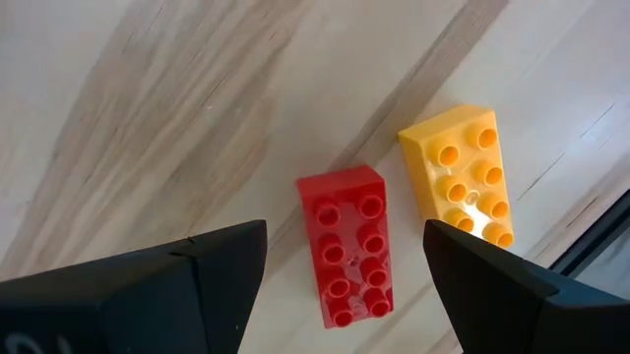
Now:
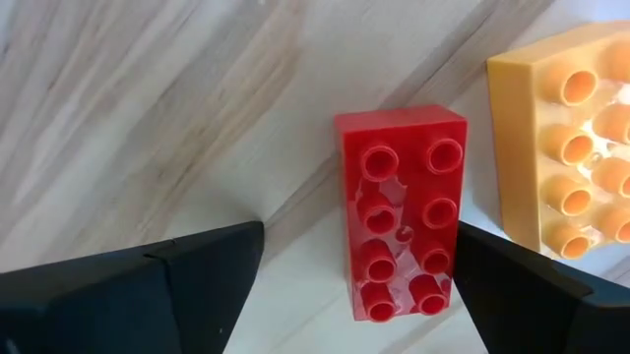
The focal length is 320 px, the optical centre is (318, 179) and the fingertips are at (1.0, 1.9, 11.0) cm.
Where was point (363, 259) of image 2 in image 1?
[325, 281]
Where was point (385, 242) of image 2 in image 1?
[340, 268]
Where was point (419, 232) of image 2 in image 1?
[363, 259]
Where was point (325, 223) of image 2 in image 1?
[298, 258]
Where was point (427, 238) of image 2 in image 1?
[369, 262]
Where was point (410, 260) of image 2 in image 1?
[359, 278]
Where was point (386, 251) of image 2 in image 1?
[341, 274]
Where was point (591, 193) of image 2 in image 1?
[472, 219]
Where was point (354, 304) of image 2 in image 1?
[324, 316]
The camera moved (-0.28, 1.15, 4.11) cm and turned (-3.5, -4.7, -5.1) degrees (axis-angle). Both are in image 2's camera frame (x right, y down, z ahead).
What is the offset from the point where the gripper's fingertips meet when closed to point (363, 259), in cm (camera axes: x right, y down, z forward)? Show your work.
Same point in image 1: (325, 281)
Lens distortion: small
With the camera's turn undone = (325, 281) rotated by (3.5, 4.7, 5.1) degrees = (343, 262)
Disparity in x = 343 - 363 = -20 px
Pixels from centre = 343 - 318 = 25 px
Depth = (focal length × move right - pixels from centre × move ahead) / disparity = (320 × (-0.28) - 25 × 4.11) / (-20) = (-89.6 - 102.75) / (-20) = -192.35 / (-20) = 9.6 cm
Right of the camera = (x - centre x) × depth / focal length = (363 - 318) × 9.6 / 320 = 1.4 cm
Down from the camera = (y - centre y) × depth / focal length = (259 - 179) × 9.6 / 320 = 2.4 cm
Offset = (right, down, depth) - fingertips = (1.4, 2.4, 9.6) - (1.0, 1.9, 11.0) = (0.4, 0.5, -1.4) cm
Between the fingers? yes
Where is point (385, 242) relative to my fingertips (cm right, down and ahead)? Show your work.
Same point in image 1: (340, 268)
Lens distortion: small
With the camera's turn undone = (340, 268) rotated by (3.5, 4.7, 5.1) degrees = (359, 251)
Disparity in x = 359 - 385 = -26 px
Pixels from centre = 359 - 318 = 41 px
Depth = (focal length × move right - pixels from centre × move ahead) / disparity = (320 × (-0.28) - 41 × 4.11) / (-26) = (-89.6 - 168.51) / (-26) = -258.11 / (-26) = 9.9 cm
Right of the camera = (x - centre x) × depth / focal length = (385 - 318) × 9.9 / 320 = 2.1 cm
Down from the camera = (y - centre y) × depth / focal length = (242 - 179) × 9.9 / 320 = 1.9 cm
Offset = (right, down, depth) - fingertips = (2.1, 1.9, 9.9) - (1.0, 1.9, 11.0) = (1.1, 0.0, -1.1) cm
Between the fingers? yes
